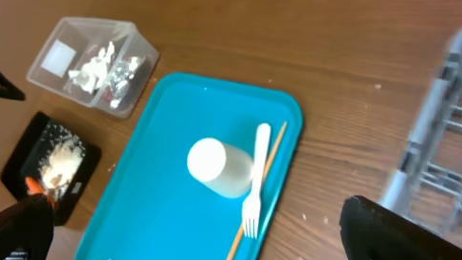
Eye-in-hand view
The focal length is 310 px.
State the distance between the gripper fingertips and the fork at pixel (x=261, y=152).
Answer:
35.7 cm.
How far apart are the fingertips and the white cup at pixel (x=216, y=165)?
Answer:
29.7 cm.
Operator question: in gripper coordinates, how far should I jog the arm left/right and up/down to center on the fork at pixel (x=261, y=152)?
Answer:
9.0 cm right, 18.0 cm down.
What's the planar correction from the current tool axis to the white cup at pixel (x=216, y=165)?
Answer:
2.4 cm right, 16.6 cm down.
